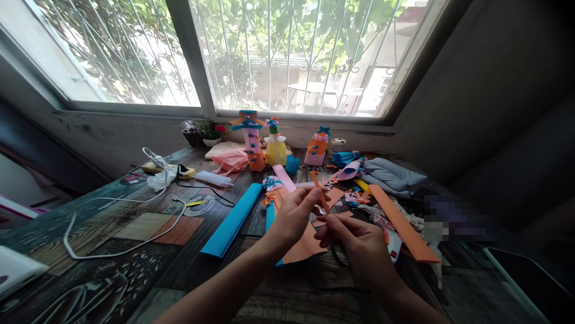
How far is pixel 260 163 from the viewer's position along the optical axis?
56.8 cm

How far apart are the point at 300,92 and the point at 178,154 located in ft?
9.957

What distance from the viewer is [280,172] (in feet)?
1.832

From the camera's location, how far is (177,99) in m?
2.691

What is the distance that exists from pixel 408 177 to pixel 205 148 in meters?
0.937

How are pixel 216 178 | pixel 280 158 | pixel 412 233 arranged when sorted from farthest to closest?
pixel 280 158, pixel 216 178, pixel 412 233

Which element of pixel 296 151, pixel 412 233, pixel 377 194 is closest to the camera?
pixel 412 233

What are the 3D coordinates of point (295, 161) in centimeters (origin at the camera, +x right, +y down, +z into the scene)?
(3.1, 0.4, 53.1)

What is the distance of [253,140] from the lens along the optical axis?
0.489 meters

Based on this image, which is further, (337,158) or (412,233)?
(337,158)

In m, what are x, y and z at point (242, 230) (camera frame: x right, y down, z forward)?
(-0.106, 0.222, 0.336)

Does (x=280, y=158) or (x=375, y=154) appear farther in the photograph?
(x=375, y=154)

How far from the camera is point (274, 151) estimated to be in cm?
58.5

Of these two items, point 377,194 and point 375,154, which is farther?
point 375,154

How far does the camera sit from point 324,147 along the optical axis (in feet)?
1.938

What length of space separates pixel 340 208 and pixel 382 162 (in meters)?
0.323

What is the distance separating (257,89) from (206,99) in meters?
3.798

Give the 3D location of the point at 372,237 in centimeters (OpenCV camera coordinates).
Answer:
(10.6, 12.8, 17.5)

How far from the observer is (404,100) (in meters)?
0.620

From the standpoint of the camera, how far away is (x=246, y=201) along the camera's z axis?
402 mm

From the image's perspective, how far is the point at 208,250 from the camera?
277mm

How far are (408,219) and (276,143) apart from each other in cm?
50.1

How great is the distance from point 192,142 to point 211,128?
14.8cm
